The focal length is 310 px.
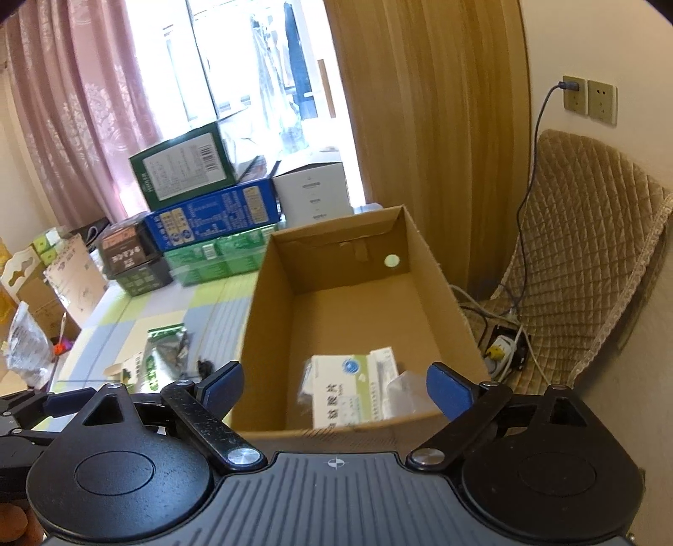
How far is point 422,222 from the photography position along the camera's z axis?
0.818 m

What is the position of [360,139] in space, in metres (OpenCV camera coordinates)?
(0.059, -0.352, 0.667)

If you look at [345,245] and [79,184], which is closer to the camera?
[345,245]

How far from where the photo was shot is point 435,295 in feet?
1.198

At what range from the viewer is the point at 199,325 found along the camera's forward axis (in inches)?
21.56

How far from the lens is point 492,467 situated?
50 mm

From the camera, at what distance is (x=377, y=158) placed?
0.699 metres

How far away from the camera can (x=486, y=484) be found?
0.150 ft

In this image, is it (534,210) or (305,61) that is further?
(305,61)

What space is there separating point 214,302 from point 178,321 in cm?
8.5

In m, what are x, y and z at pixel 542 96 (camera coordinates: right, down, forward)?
(0.524, -0.491, 0.551)

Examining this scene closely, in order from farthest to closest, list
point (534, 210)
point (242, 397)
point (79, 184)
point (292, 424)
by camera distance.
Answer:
point (79, 184) > point (534, 210) > point (292, 424) > point (242, 397)

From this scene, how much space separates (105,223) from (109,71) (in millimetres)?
857

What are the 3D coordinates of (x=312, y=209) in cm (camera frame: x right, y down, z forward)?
(-4.2, -15.4, 57.9)

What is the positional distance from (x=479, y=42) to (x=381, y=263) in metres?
0.611

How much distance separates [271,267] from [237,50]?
181.2 centimetres

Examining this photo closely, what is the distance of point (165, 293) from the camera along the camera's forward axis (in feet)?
2.154

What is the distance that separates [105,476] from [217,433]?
0.097 ft

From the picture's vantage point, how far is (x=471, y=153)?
70.1 cm

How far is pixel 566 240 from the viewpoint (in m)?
0.568

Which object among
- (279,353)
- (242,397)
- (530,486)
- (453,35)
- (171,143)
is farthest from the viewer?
(453,35)

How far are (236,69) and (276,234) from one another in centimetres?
172.5

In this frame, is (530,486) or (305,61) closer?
(530,486)
